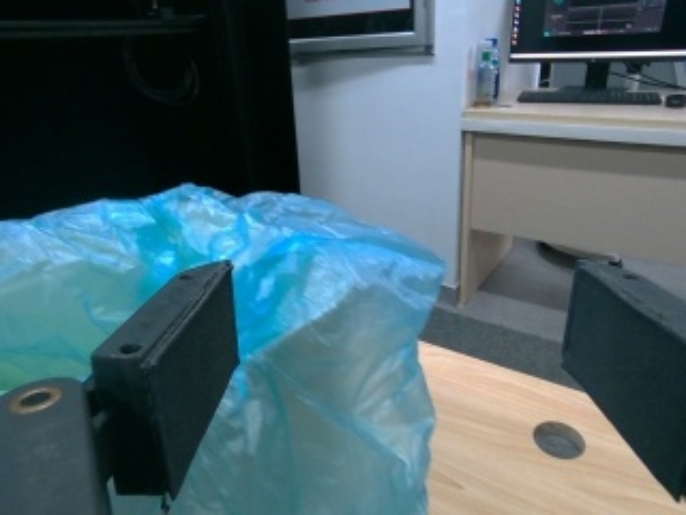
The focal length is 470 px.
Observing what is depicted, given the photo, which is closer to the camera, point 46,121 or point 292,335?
point 292,335

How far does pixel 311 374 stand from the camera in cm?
15.1

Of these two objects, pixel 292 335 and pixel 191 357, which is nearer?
pixel 191 357

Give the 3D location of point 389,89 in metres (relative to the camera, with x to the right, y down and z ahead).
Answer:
(0.159, -0.578, 1.593)

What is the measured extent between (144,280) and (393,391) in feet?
0.434

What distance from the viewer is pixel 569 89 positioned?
164.3 centimetres

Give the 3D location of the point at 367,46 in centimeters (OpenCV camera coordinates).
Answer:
(8.4, -70.7, 155.2)

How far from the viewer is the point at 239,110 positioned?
1.584 metres

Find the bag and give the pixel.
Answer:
[284, 344]

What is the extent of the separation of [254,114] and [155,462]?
1.678 metres

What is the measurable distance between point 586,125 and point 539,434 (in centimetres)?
109.0

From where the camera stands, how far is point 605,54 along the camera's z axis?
4.983ft

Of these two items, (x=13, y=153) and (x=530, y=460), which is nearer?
(x=530, y=460)

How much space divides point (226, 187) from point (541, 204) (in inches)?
44.27

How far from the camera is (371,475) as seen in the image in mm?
156

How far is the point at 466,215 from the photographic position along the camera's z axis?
1634 mm

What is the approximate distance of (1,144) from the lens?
47.51 inches

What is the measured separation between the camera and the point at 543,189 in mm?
1446
